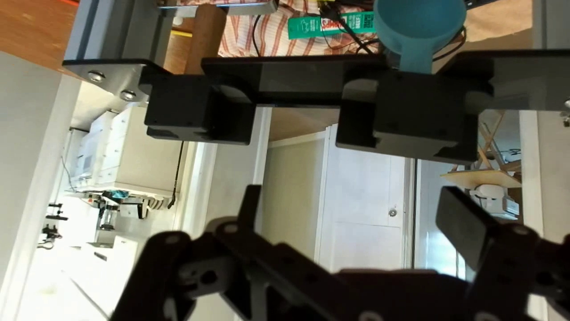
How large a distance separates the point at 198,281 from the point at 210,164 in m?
2.625

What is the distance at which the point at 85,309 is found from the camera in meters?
3.325

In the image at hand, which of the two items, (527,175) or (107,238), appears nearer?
(527,175)

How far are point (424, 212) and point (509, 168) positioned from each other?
0.882m

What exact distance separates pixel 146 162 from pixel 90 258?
4.960 feet

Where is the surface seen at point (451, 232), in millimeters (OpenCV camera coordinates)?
(73, 32, 146)

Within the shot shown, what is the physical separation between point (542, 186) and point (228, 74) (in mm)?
2286

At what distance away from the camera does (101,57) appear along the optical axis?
27.8cm

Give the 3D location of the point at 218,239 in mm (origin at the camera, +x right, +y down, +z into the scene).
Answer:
(-23, 26, 110)

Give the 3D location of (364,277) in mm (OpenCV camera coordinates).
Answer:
(22, 33, 94)

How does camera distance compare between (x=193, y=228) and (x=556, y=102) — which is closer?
(x=556, y=102)

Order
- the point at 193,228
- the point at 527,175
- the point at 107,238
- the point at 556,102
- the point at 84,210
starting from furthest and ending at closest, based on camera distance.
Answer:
1. the point at 84,210
2. the point at 107,238
3. the point at 193,228
4. the point at 527,175
5. the point at 556,102

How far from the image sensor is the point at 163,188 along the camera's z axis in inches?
125.44

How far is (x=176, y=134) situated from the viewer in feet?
0.912

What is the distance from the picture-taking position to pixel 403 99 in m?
0.209

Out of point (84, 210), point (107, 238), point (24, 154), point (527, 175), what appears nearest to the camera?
point (24, 154)

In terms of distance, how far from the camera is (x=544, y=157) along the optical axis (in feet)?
6.418

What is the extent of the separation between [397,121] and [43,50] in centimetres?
94.5

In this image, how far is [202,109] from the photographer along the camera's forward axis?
0.835 ft

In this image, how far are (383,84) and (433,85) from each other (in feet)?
0.101

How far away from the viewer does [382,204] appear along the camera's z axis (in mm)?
2736

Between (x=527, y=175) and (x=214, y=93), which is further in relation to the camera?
(x=527, y=175)

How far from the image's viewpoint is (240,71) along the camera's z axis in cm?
24.1
